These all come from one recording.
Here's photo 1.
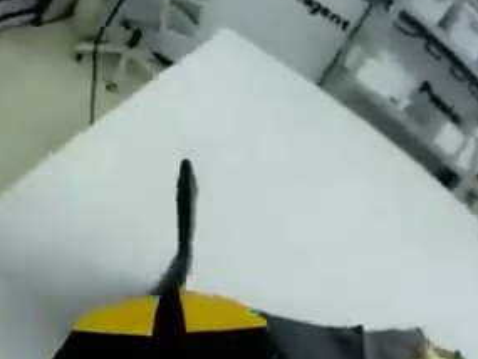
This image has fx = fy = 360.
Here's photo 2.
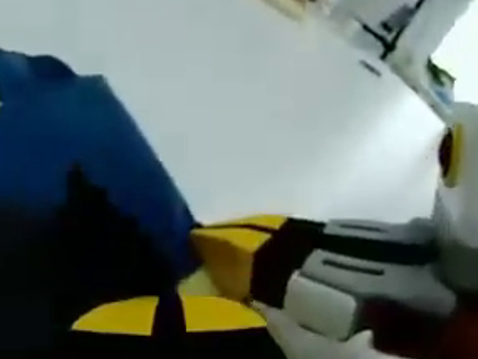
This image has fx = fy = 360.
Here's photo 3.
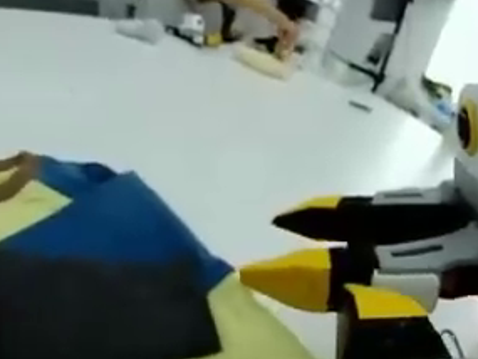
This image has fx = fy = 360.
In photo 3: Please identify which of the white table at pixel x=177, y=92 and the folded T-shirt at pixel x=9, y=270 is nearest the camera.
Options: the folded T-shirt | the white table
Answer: the folded T-shirt
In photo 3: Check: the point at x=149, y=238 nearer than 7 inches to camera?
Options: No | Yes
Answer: No
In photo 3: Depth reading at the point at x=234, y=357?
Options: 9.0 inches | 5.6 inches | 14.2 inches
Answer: 9.0 inches
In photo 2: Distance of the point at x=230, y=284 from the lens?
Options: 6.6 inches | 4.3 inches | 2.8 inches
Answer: 6.6 inches
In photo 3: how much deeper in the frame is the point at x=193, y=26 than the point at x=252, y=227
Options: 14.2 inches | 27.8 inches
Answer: 27.8 inches
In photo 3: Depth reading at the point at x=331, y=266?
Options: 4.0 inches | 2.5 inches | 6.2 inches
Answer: 6.2 inches
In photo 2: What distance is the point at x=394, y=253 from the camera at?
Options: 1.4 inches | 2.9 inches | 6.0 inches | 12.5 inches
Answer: 6.0 inches
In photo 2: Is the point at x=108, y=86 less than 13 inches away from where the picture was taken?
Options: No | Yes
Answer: Yes
